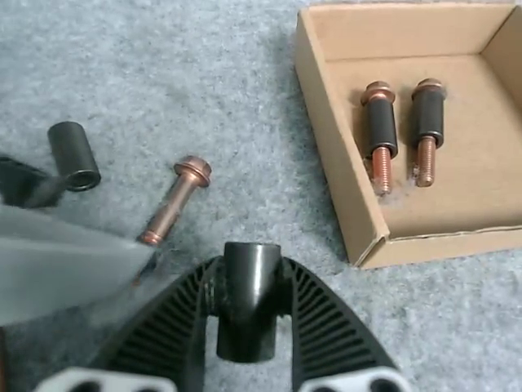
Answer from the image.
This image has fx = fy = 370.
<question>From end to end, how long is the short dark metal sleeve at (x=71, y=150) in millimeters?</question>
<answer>about 37 mm</answer>
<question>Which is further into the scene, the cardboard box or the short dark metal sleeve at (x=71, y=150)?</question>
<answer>the cardboard box</answer>
